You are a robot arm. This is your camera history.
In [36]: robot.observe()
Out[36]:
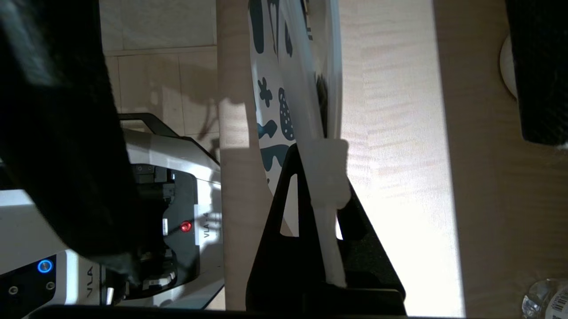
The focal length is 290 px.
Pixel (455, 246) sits 258mm from the camera.
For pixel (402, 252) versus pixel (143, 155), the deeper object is pixel (143, 155).
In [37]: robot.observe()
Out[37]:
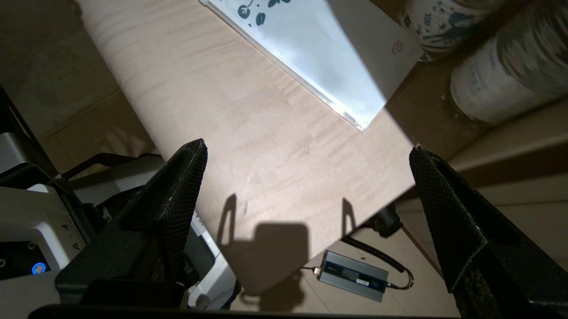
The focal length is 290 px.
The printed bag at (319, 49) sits 295mm from the camera.
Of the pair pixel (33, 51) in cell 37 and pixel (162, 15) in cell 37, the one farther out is pixel (33, 51) in cell 37.
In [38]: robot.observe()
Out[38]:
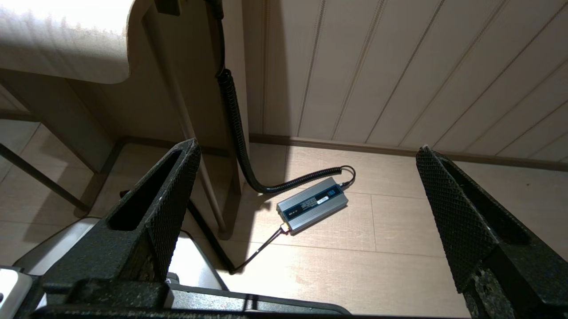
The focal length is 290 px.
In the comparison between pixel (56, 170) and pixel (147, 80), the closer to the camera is pixel (147, 80).
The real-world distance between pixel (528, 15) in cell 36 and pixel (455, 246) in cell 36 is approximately 242mm.
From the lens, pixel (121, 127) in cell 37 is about 1066mm away.
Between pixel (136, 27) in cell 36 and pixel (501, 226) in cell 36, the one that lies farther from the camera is pixel (136, 27) in cell 36.
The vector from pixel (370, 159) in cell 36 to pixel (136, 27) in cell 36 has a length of 1123mm.
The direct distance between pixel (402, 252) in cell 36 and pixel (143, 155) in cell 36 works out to 677mm.
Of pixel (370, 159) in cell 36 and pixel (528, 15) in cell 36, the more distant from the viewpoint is pixel (370, 159) in cell 36.
